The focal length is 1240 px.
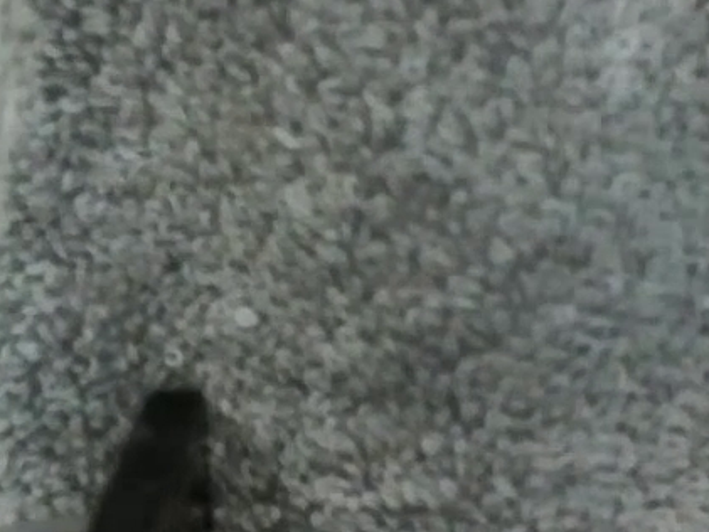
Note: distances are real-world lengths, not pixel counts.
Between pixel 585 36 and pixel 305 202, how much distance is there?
3.9cm

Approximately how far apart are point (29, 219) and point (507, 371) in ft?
0.208

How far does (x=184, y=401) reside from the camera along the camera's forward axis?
5.87 inches

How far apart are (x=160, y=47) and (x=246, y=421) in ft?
0.160

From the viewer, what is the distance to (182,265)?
157 millimetres

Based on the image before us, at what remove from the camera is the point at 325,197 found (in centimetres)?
15.3

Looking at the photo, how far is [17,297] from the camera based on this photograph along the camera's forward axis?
0.157 m

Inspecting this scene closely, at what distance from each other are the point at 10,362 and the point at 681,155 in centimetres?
8.8

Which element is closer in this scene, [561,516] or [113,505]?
[113,505]

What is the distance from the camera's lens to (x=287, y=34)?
149 mm

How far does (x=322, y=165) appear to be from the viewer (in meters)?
0.152

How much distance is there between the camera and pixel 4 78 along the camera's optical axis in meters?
0.151

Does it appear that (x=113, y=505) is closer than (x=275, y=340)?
Yes

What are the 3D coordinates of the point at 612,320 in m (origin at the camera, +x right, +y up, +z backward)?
(0.032, -0.007, -0.155)

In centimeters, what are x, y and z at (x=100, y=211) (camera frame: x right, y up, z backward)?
(-3.2, 0.7, -15.5)

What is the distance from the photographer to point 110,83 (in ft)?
0.499

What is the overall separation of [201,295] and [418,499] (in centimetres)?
3.9

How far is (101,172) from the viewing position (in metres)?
0.154

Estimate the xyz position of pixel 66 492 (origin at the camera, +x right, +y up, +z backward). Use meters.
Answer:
(-0.038, -0.030, -0.163)
